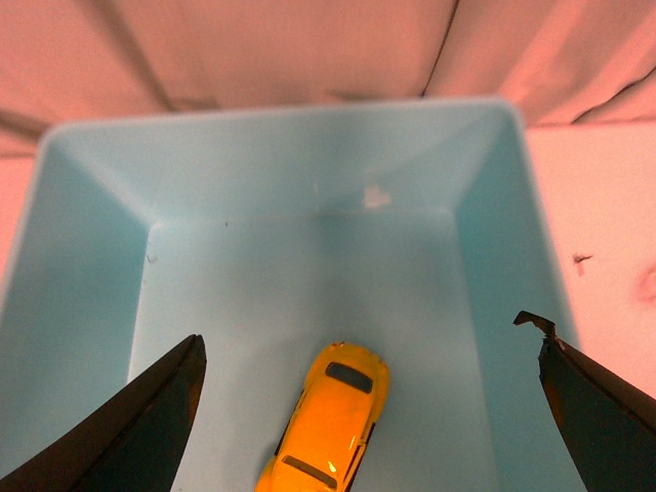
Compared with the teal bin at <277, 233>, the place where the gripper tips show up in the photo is lower.
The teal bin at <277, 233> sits 8 inches from the gripper's fingertips.
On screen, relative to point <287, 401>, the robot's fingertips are higher.
